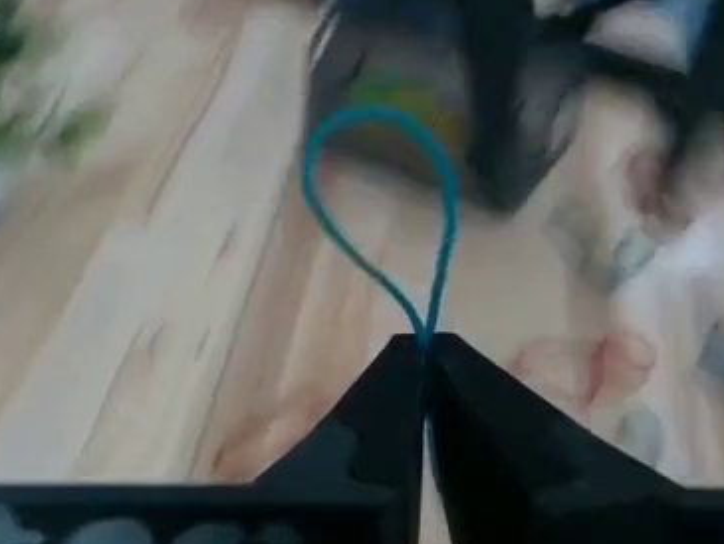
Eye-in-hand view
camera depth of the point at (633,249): 20.0 inches
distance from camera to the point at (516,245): 18.9 inches
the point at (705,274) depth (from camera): 20.0 inches
